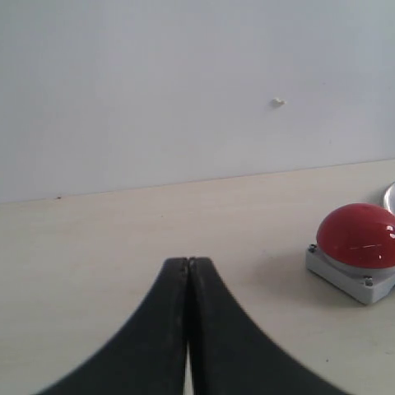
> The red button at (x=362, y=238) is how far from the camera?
40.7 cm
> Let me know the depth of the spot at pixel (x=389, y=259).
40.1 cm
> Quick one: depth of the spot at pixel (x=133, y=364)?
6.7 cm
